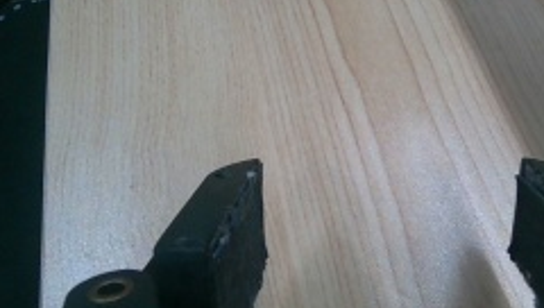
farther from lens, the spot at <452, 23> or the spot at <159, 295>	the spot at <452, 23>
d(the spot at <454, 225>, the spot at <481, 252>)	0.01 m
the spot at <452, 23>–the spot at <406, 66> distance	0.02 m
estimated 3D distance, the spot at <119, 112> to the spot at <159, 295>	0.09 m
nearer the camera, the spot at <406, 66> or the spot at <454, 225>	the spot at <454, 225>
